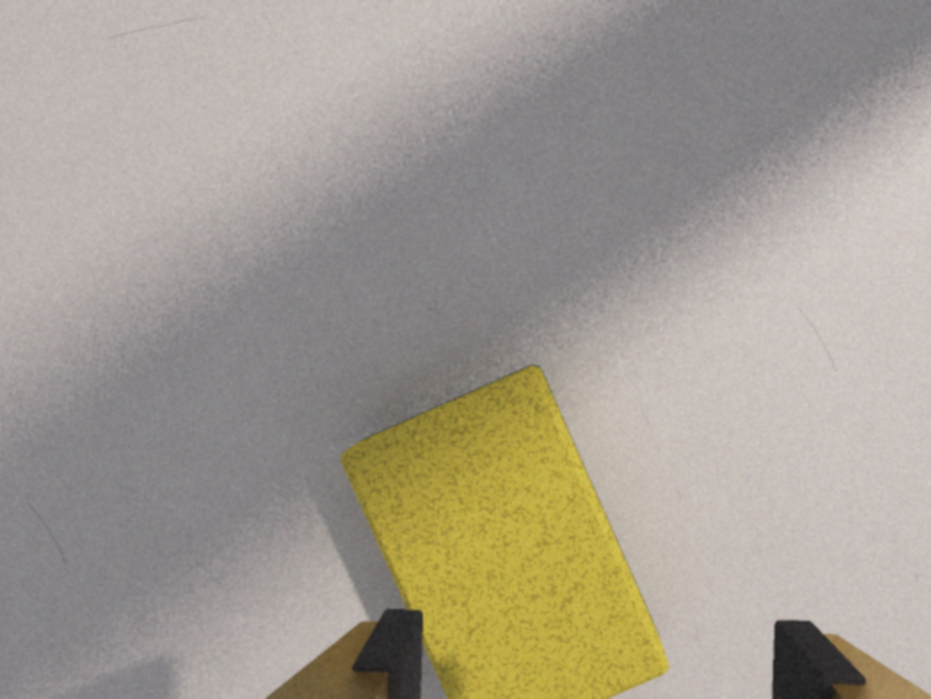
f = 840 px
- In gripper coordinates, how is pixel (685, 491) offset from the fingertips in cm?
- 3.5cm right / 0.3cm up / 12.4cm forward
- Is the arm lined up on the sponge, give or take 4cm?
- Yes
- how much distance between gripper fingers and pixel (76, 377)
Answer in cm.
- 19.7cm
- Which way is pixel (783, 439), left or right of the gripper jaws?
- Right
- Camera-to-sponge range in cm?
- 22.6cm
